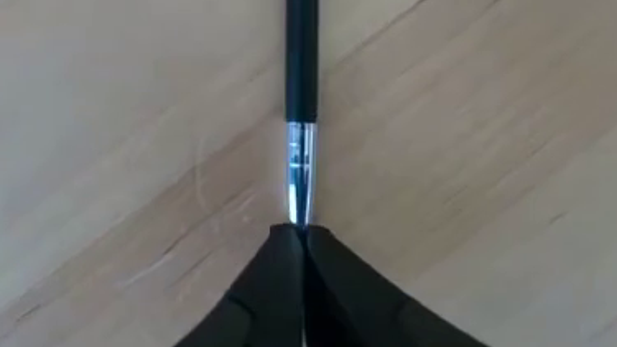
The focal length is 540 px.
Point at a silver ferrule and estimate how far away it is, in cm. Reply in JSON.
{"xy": [301, 132], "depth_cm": 9.0}
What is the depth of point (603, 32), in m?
0.095
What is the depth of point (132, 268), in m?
0.094
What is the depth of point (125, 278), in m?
0.094
